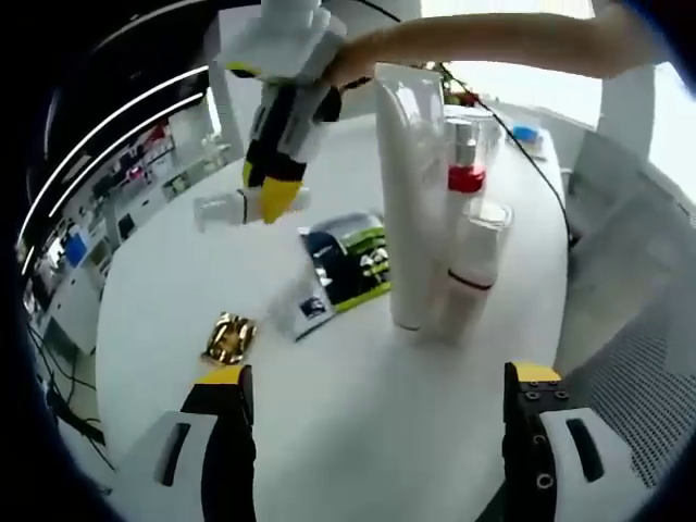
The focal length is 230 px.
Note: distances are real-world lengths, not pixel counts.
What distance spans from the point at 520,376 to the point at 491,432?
8.1 centimetres

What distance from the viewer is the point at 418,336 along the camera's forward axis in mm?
188

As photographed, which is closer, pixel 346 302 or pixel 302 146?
pixel 302 146

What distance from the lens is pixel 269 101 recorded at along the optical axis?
0.148 meters

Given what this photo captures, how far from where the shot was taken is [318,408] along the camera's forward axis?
0.150 meters

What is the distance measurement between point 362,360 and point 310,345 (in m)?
0.050

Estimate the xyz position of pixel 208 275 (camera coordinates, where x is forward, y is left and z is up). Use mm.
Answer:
(277, 239, -11)

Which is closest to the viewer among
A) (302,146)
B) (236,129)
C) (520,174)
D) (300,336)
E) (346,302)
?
(302,146)

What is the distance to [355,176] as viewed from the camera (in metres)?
0.443

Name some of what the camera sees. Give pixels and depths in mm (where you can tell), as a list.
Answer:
- small white packet (310, 310): 218 mm
- red collar (465, 179): 118 mm
- crumpled gold wrapper (230, 337): 200 mm
- tall white tube (411, 197): 86 mm
- clear cap (475, 255)
- round white table (163, 294)

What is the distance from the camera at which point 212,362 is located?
0.591 ft

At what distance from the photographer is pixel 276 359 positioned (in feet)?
0.602

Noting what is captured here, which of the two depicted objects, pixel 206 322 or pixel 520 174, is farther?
pixel 520 174

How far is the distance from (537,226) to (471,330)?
21.9 centimetres

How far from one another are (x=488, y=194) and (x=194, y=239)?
57.1 cm

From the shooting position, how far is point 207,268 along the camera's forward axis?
29.2 centimetres

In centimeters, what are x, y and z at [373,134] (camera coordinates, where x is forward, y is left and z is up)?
(74.5, -1.0, 49.1)

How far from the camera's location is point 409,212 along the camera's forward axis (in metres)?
0.091
